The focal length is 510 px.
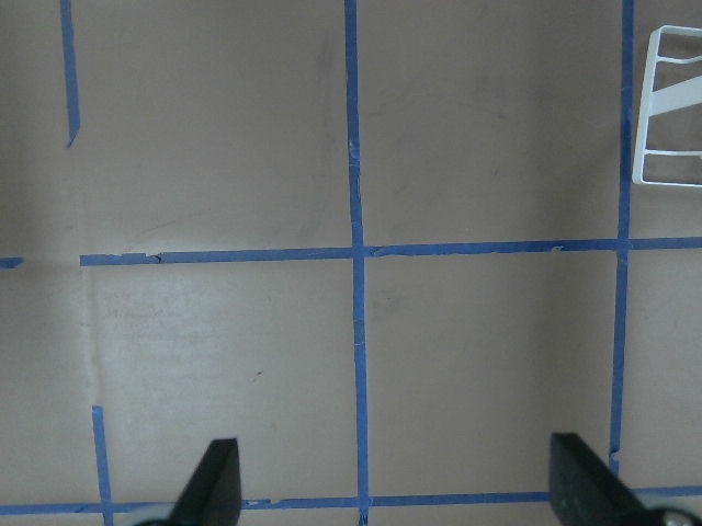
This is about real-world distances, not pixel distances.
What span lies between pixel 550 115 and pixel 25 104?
1.503ft

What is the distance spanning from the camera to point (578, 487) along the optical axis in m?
0.13

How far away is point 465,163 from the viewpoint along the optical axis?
45.0cm

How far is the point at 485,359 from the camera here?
0.47 m

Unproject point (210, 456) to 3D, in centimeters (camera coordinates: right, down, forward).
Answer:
(-3.8, 5.1, 13.4)

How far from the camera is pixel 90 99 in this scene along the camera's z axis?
443 millimetres

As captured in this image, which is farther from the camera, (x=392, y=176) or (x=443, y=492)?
(x=443, y=492)

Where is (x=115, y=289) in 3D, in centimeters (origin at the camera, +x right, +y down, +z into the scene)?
(-21.6, 2.4, 46.3)

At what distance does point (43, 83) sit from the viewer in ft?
1.45

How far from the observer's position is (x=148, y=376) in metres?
0.47

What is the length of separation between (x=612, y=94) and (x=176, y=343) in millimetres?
447

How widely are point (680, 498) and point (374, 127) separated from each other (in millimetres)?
456

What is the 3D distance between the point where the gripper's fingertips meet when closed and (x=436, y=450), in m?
0.35

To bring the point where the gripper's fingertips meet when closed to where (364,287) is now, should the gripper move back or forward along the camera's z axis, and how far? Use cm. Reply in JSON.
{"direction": "forward", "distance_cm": 30.2}

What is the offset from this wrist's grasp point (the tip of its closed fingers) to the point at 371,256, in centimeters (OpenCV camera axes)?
(0.4, -6.3, 29.9)

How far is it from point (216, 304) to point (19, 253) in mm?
183

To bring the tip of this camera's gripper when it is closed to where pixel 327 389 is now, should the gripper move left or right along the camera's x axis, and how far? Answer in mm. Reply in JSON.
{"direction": "left", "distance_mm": 36}

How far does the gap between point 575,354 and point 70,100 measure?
50.5 centimetres

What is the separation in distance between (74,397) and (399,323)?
1.020 feet

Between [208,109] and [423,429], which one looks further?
[423,429]

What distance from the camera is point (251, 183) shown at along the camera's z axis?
1.483 feet

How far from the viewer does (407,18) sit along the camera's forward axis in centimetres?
43.6

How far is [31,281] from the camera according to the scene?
46.2 centimetres

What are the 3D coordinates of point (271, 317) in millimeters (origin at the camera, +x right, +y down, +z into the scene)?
(-75, 49, 466)
